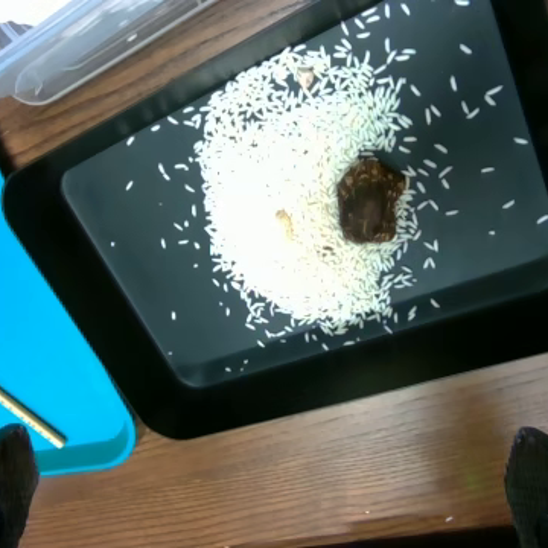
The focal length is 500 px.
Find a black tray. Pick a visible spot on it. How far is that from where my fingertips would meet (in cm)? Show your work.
Where the fingertips would meet: at (267, 453), depth ≈ 9.5 cm
Black tray: at (137, 245), depth ≈ 30.3 cm
Ahead = object depth - fingertip depth = 30.3 - 9.5 = 20.8 cm
Right of the fingertips ≈ -8.0 cm
Down from the fingertips ≈ -5.1 cm
Straight-line distance = sqrt(ahead^2 + right^2 + down^2) = sqrt(20.8^2 + (-8.0)^2 + (-5.1)^2) = 22.9 cm
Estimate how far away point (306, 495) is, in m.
0.370
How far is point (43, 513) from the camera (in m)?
0.451
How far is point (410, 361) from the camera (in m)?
0.280
